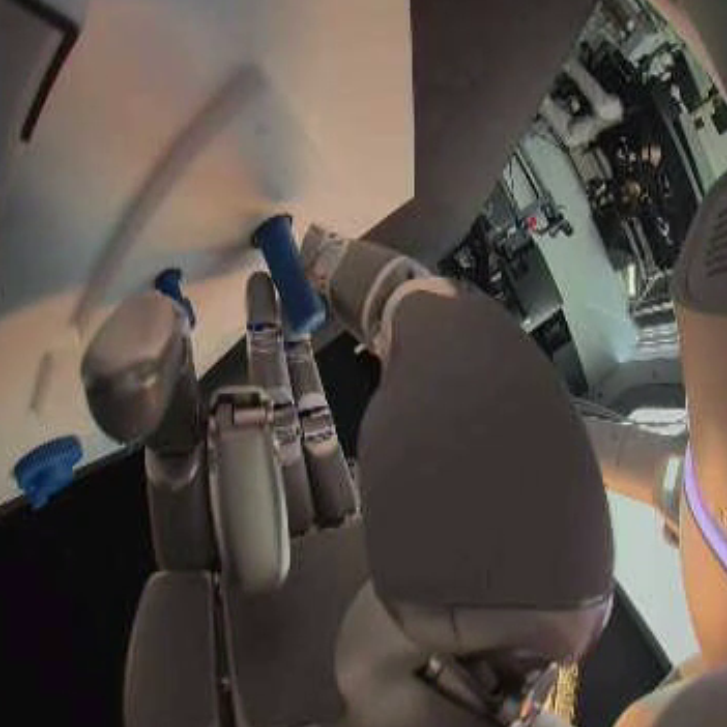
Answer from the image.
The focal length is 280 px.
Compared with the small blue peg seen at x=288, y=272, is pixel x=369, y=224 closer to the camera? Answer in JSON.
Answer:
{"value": false}
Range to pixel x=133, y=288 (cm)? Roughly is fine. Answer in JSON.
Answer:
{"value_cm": 9}
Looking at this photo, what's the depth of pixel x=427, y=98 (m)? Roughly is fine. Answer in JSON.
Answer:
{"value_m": 0.11}
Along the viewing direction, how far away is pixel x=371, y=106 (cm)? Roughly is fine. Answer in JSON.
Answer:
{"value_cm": 10}
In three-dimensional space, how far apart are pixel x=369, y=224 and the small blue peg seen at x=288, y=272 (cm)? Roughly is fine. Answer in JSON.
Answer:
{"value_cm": 12}
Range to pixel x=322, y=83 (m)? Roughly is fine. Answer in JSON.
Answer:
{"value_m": 0.07}
